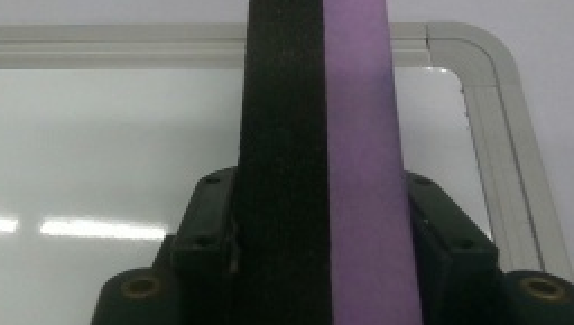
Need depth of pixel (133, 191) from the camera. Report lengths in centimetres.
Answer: Somewhere near 13.4 cm.
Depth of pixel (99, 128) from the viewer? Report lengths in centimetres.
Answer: Roughly 14.3 cm from the viewpoint.
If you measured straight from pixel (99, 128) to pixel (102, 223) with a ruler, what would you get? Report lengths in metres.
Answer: About 0.031 m.
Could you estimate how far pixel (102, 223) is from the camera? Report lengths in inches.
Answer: I'd say 5.1 in.
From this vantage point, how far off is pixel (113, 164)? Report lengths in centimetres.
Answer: Approximately 13.8 cm.
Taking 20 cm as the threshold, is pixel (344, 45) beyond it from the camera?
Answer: no
